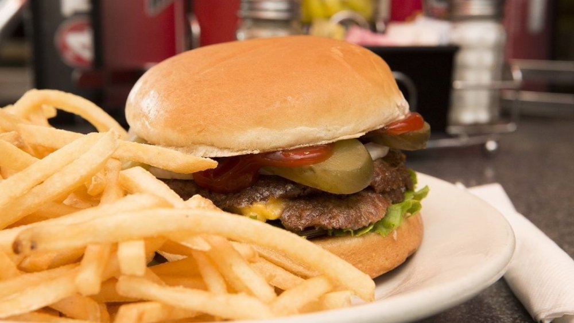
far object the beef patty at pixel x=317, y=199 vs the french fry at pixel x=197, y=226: the beef patty
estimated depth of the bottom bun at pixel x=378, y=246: 14.4 inches
